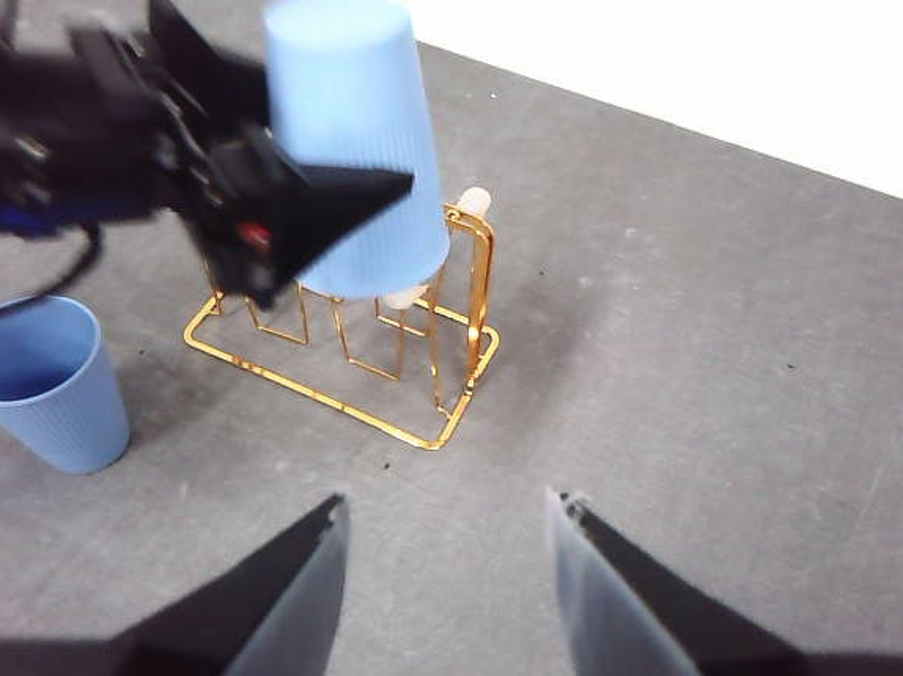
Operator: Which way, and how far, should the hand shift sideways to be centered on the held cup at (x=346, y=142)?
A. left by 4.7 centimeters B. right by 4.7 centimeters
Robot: A
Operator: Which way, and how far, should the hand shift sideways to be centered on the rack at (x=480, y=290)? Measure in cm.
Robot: right by 1.3 centimeters
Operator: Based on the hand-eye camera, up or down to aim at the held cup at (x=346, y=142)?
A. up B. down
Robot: A
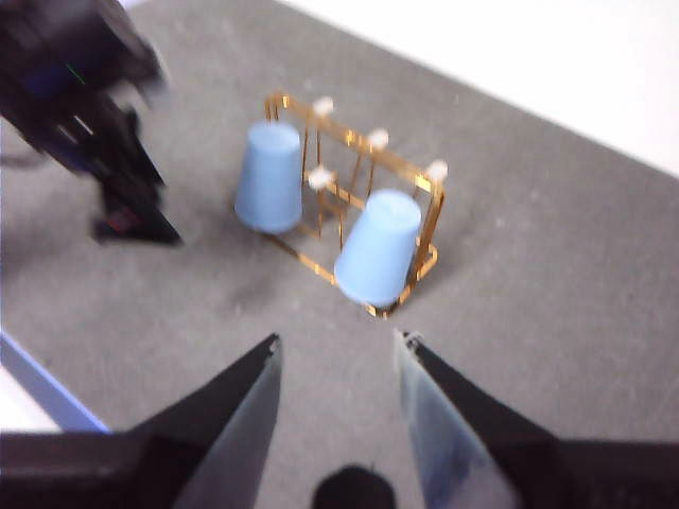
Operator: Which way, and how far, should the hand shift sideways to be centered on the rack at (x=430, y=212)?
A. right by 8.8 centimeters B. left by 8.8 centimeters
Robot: A
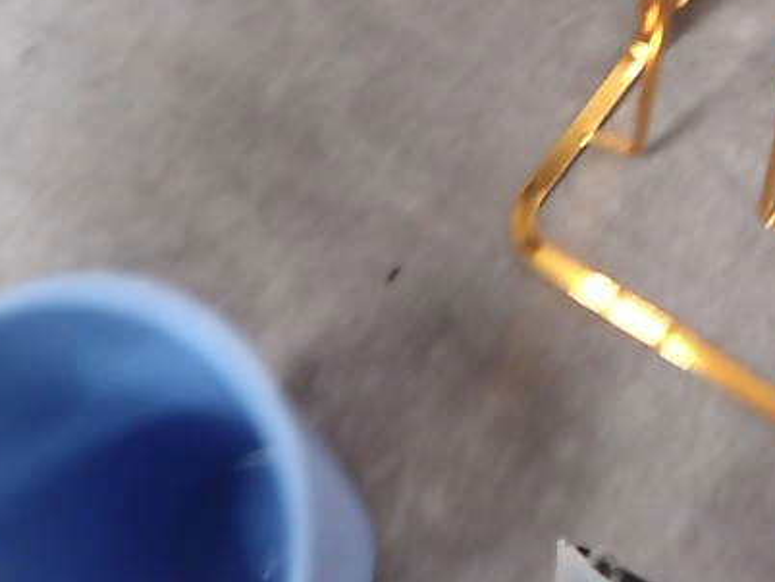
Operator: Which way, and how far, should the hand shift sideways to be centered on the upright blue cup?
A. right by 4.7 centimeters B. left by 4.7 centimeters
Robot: B
